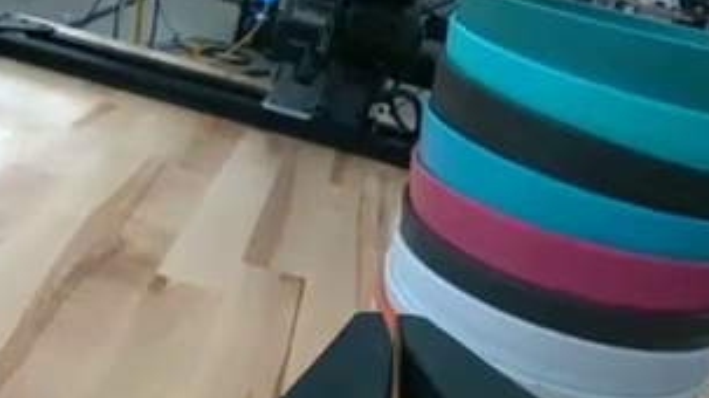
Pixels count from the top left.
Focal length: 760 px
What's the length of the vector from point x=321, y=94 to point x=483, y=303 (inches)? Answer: 20.5 inches.
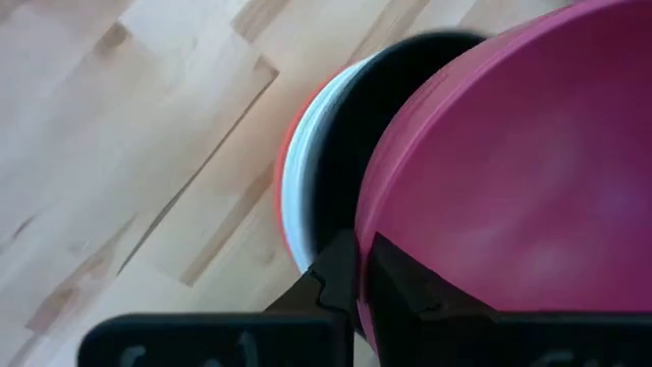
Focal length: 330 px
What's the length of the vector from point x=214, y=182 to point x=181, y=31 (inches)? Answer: 3.7 inches.
